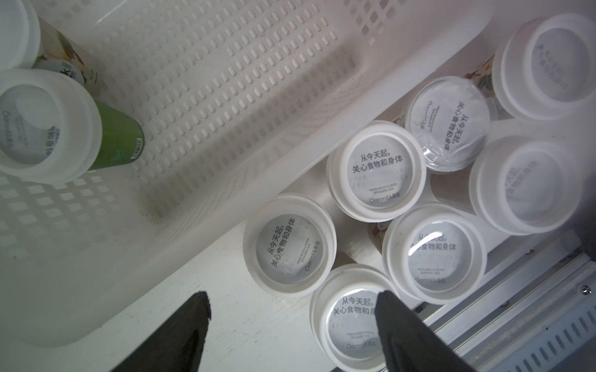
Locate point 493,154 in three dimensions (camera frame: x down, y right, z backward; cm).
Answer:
(-2.1, 15.1, -15.8)

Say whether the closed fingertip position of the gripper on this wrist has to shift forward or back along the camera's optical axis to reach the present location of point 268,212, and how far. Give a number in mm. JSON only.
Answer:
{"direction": "forward", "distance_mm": 53}

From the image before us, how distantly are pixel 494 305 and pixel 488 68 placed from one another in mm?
236

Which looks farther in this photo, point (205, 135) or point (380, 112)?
point (205, 135)

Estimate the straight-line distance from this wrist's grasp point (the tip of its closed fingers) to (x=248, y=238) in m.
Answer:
0.06

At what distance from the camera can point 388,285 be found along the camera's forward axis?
0.15 meters

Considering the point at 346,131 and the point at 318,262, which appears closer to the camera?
the point at 346,131

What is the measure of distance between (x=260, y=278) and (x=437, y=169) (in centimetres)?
16.2

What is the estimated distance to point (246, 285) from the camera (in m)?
0.23

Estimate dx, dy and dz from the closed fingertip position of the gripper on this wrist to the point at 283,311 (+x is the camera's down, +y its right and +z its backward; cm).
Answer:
(8.1, -1.2, -13.2)

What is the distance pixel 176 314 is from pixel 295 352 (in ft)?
0.67

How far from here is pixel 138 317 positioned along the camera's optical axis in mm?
225

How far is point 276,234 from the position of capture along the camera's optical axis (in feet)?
0.52

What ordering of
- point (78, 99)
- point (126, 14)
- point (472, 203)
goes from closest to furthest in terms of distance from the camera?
point (78, 99)
point (472, 203)
point (126, 14)

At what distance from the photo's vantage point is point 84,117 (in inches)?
5.58

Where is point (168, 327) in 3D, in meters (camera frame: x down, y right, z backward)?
(0.046, -0.043, -0.072)

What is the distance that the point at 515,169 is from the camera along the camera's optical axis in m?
0.16

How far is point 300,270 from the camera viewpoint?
160 mm

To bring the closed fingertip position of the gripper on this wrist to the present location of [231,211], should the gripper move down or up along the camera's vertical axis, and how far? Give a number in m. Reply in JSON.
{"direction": "up", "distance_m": 0.035}

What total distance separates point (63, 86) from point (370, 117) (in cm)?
19.9

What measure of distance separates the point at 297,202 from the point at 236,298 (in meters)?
0.14

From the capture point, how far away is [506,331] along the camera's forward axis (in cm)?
23.5

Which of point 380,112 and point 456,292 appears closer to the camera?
point 380,112

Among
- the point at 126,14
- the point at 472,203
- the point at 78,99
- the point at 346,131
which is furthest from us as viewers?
the point at 126,14

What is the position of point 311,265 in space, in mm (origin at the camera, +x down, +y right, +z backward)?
(59, 13, -159)

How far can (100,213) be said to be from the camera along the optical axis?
7.16 inches

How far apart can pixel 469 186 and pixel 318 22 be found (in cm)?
20.1
